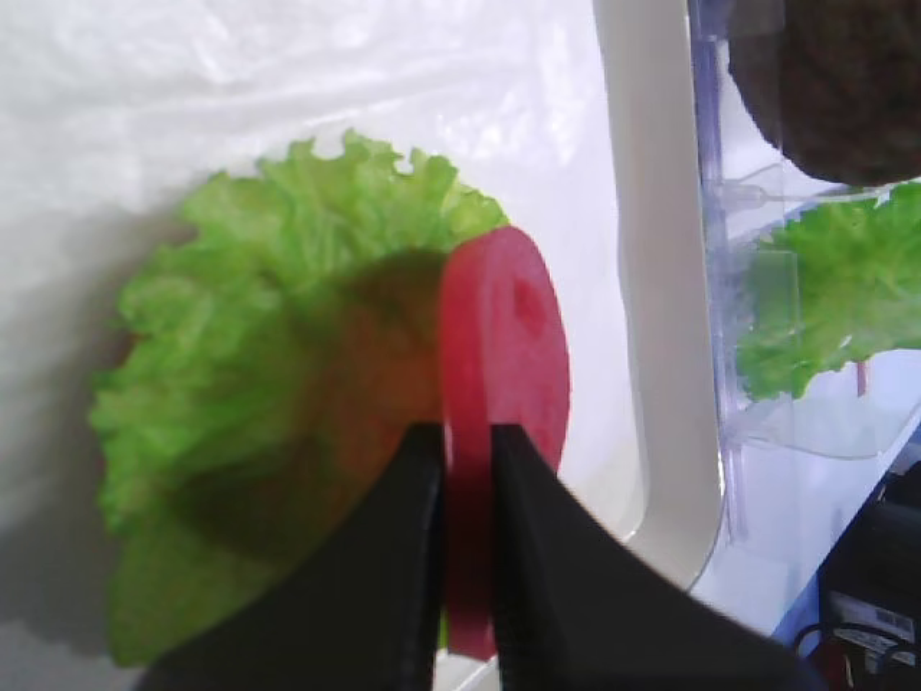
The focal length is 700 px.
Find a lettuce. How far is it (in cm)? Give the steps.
Location: (274, 380)
Edges: (110, 527), (447, 161)
Size in pixels = √((447 − 110)² + (527 − 161)²) = 498 px
Real size ≈ 9.1 cm
Depth = focal length × real size ÷ size in pixels = 700 × 9.1 ÷ 498 = 12.8 cm
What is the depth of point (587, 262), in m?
0.23
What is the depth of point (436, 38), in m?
0.17
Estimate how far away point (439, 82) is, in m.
0.17
